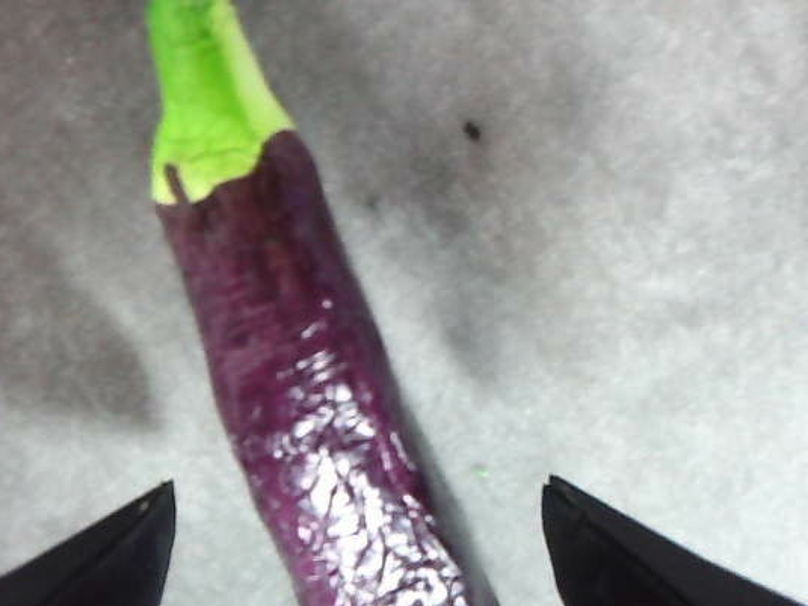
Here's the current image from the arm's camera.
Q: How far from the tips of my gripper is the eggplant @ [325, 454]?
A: approx 0.6 inches
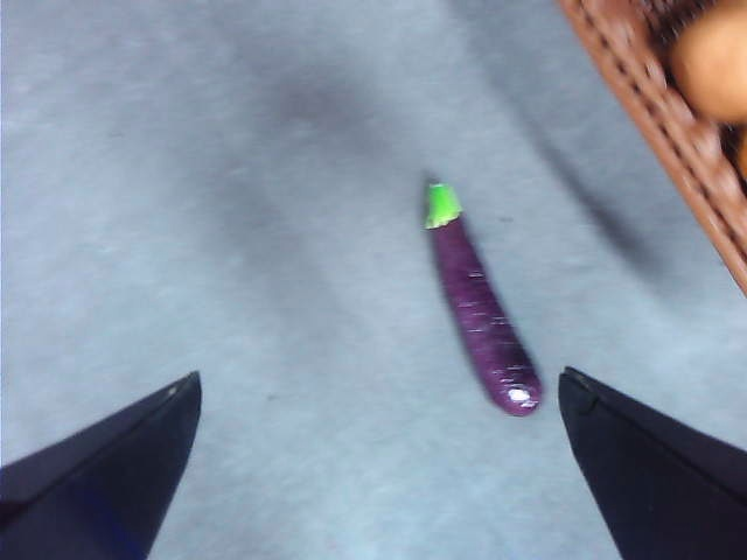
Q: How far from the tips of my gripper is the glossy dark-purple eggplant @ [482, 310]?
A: approx 9.6 inches
